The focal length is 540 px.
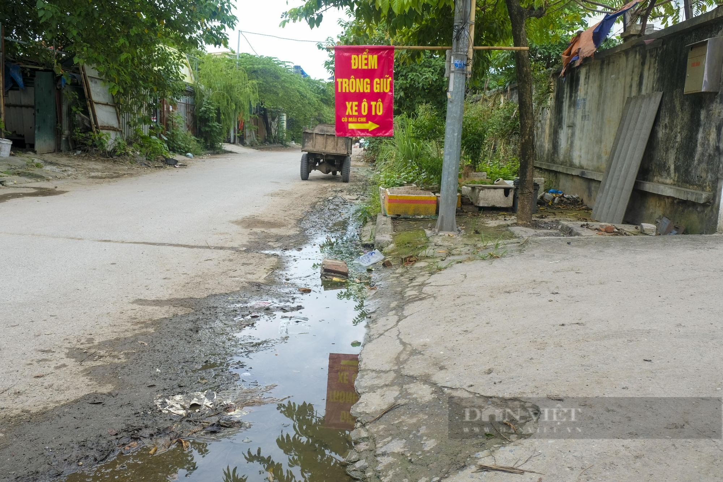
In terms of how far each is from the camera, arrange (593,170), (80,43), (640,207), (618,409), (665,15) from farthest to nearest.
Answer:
(80,43), (665,15), (593,170), (640,207), (618,409)

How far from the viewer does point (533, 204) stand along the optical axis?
25.2ft

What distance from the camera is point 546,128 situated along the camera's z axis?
35.2 feet

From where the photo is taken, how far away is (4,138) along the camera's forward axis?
13.6 m

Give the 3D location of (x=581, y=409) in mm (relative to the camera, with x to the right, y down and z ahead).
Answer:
(922, 706, 2246)

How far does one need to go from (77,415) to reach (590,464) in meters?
2.26

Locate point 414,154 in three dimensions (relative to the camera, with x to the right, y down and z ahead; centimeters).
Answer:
(107, -175, 1077)

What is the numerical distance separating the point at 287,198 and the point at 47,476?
8375mm

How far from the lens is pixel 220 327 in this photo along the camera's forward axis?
3820 mm

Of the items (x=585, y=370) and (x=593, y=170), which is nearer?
(x=585, y=370)

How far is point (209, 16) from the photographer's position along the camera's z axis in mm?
13141

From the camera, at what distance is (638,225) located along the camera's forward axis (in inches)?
269

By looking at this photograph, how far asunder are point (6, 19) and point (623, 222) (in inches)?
561

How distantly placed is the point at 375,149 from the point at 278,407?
59.8ft

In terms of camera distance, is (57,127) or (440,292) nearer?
(440,292)

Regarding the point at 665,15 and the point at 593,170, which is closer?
the point at 593,170

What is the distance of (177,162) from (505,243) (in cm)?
1382

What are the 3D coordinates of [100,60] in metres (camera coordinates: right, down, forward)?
(-5.93, -4.10, 12.14)

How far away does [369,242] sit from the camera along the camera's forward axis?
22.1ft

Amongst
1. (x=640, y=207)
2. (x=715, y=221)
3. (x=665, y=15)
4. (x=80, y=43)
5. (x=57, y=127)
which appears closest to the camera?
(x=715, y=221)

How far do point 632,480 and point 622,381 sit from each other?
69cm

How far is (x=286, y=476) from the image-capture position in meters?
2.32

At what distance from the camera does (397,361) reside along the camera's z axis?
10.3 ft
